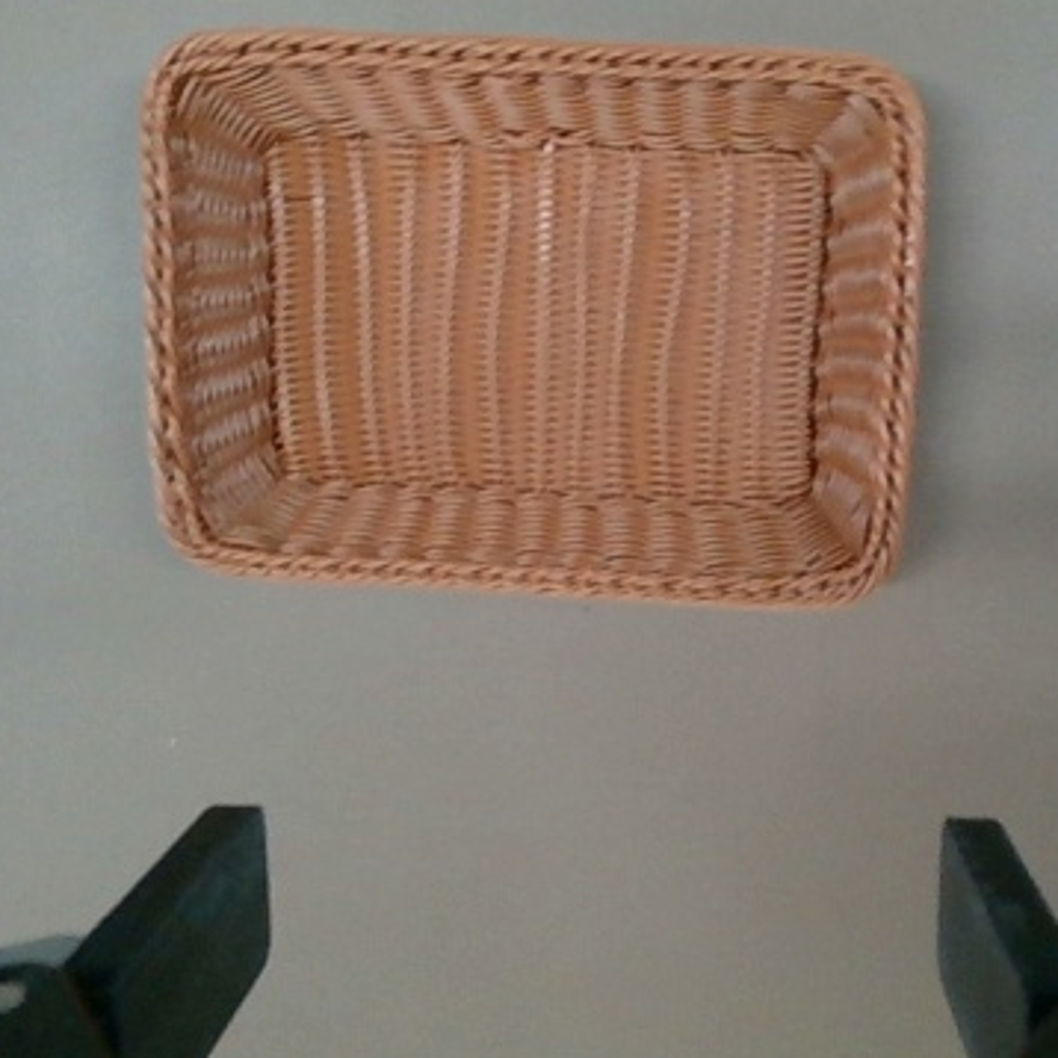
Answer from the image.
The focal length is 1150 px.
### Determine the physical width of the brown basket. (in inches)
9.5 inches.

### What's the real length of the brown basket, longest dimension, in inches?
13.5 inches.

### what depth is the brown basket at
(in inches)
22.3 inches.

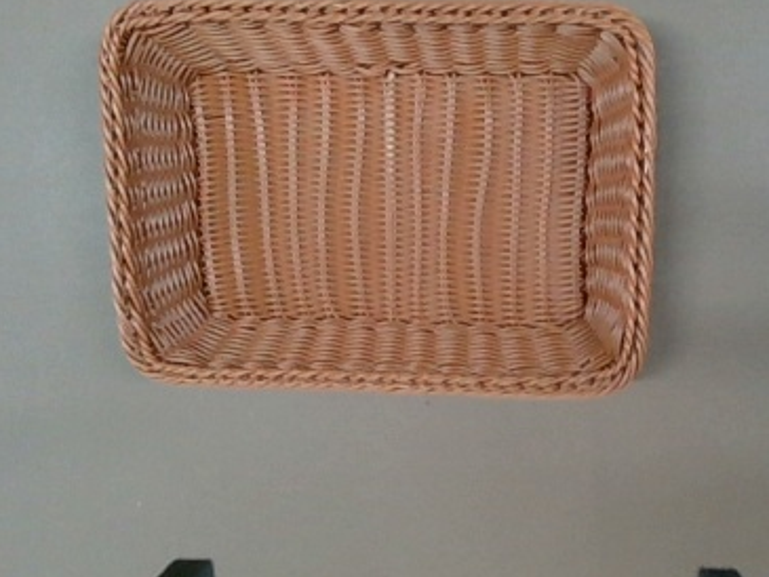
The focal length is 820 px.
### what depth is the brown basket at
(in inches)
22.4 inches.

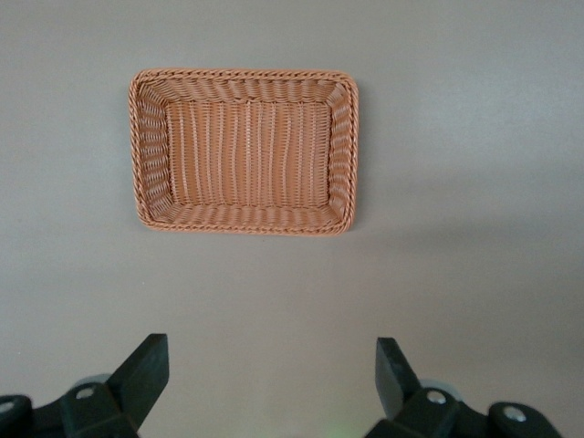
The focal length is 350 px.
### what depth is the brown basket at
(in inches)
23.4 inches.

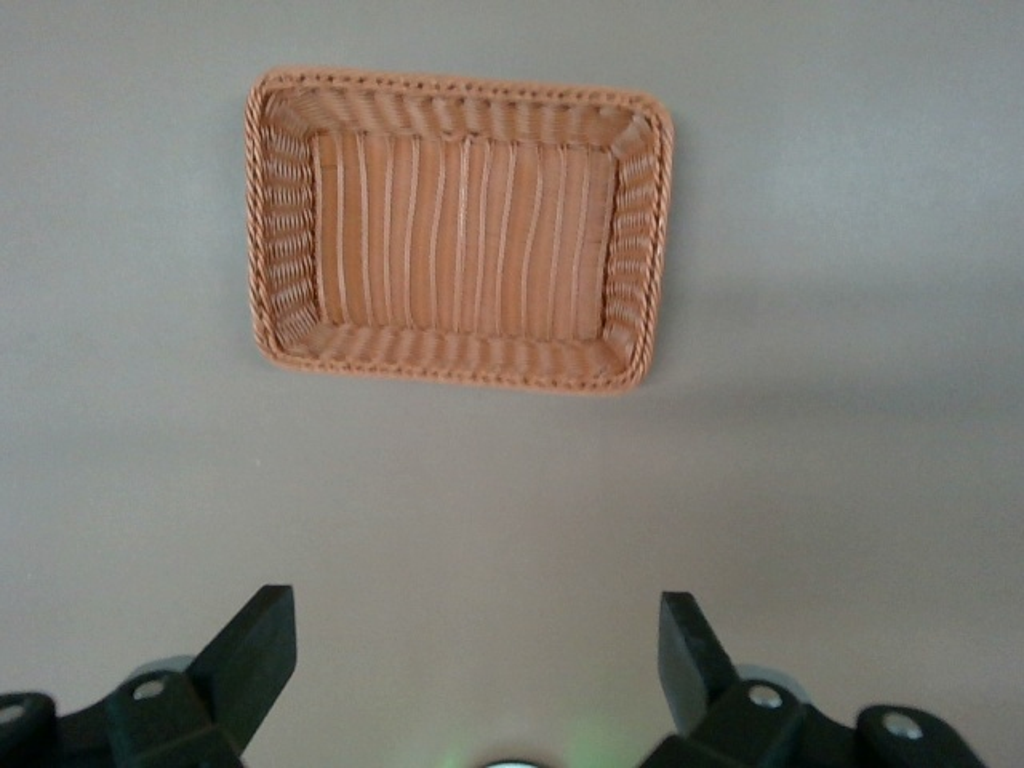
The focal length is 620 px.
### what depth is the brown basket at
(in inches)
22.3 inches.

